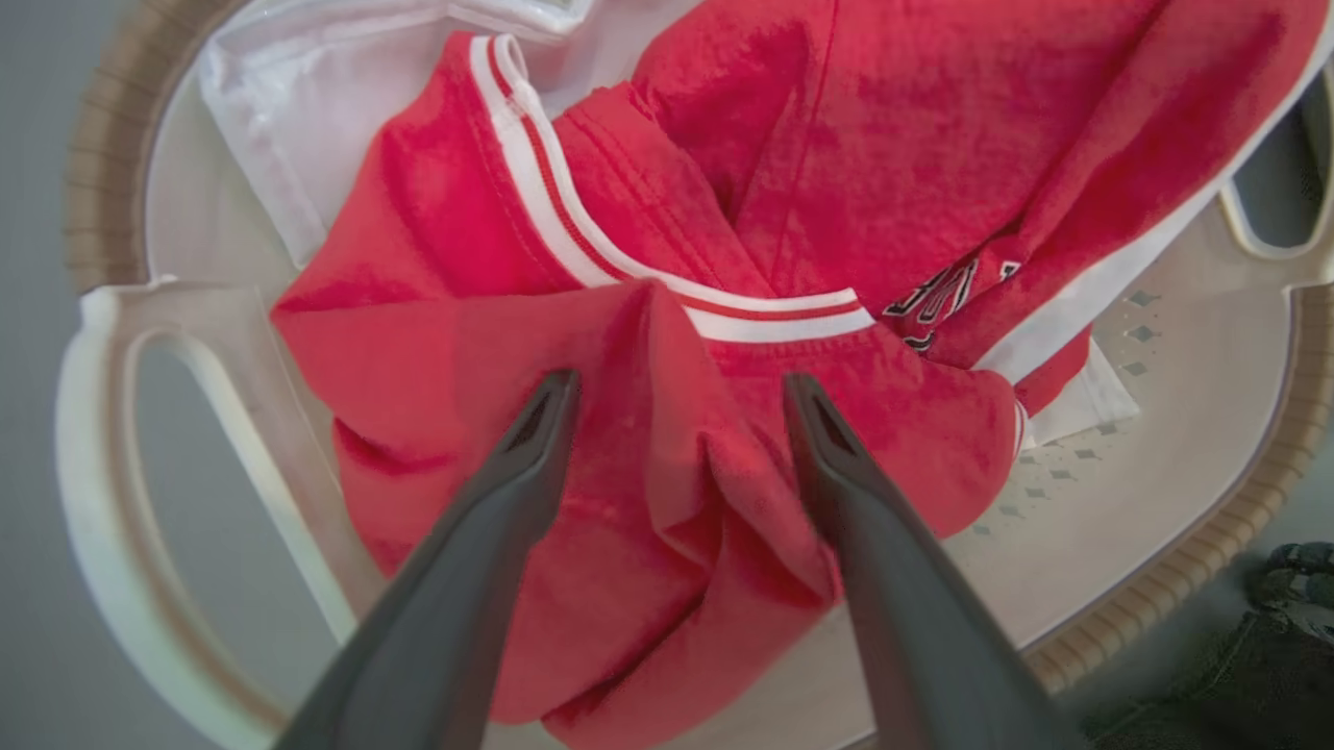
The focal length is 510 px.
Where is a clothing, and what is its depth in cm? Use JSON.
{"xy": [650, 243], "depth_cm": 14.4}
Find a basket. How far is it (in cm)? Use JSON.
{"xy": [1137, 501], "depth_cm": 15.6}
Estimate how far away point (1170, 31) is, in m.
0.111
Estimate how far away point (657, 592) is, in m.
0.110
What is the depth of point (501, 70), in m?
0.128
